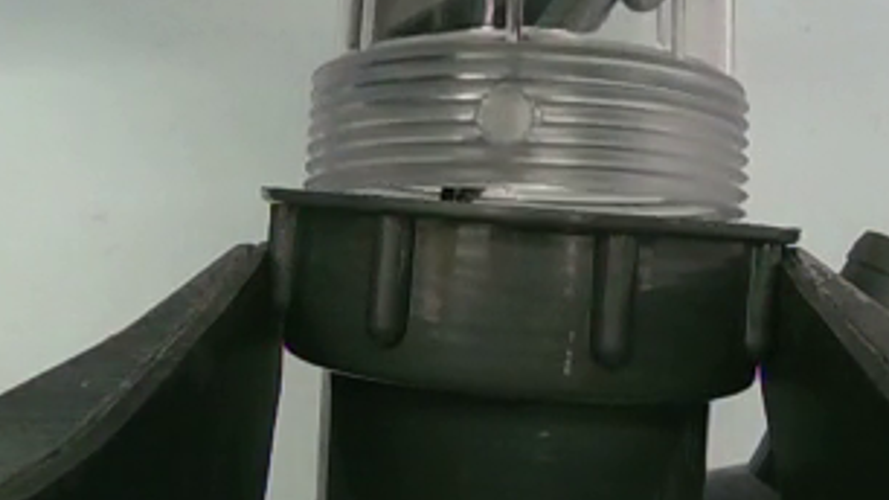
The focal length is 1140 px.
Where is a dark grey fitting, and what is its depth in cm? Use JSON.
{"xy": [443, 295], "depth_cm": 12.3}
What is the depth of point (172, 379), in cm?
10.0
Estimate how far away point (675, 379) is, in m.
0.127
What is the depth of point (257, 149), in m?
0.436
